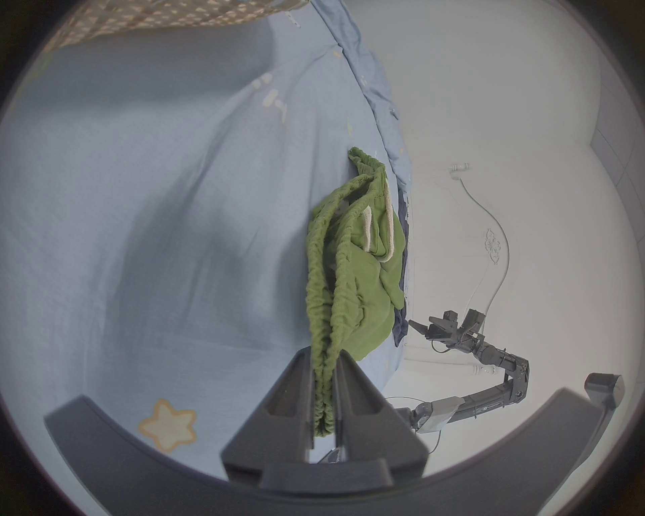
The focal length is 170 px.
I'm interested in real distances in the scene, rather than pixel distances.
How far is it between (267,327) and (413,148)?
6.507ft

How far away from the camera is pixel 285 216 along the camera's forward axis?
141 millimetres

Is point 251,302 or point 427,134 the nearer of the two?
point 251,302

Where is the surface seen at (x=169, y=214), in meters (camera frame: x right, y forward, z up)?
(-0.076, 0.068, 0.022)

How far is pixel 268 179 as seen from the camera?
0.410ft

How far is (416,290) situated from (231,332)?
3.493ft

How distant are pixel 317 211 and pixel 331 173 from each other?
76mm

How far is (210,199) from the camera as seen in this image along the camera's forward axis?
0.09m

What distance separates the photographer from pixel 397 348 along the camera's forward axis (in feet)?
2.27

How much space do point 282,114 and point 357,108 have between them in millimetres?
335

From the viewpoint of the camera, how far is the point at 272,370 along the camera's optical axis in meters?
0.12

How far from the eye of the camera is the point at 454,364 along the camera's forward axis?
69.7cm

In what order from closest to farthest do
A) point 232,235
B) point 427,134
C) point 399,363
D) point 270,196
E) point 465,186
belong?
point 232,235 < point 270,196 < point 399,363 < point 465,186 < point 427,134

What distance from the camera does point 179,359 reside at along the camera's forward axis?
0.07m

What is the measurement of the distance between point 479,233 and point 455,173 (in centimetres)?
55.2

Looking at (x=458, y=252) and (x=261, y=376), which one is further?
(x=458, y=252)

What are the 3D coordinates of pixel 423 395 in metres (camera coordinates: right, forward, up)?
(0.422, 0.544, -0.570)

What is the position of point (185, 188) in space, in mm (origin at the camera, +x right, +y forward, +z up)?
(-72, 74, 37)

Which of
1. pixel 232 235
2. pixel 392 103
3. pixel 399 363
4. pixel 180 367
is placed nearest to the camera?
pixel 180 367

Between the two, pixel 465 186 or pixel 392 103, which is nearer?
pixel 392 103

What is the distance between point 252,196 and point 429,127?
196.8 cm

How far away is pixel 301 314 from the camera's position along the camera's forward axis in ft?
0.52

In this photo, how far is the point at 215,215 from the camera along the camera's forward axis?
91 millimetres
